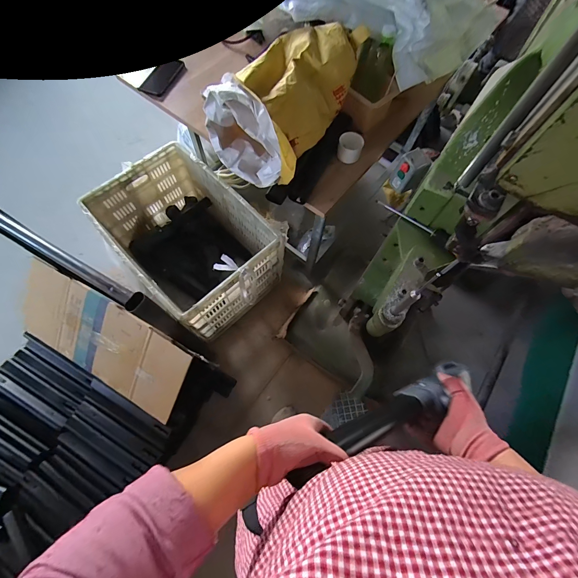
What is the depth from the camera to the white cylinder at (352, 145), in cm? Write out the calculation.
Opposite edges: (350, 131), (350, 164)
Actual size across the view ≈ 8.9 cm
Size in pixels = 164 - 131 = 33 px
Focal length ≈ 300 px
Depth = focal length · actual size / size in pixels = 300 · 8.9 / 33 = 80.9 cm
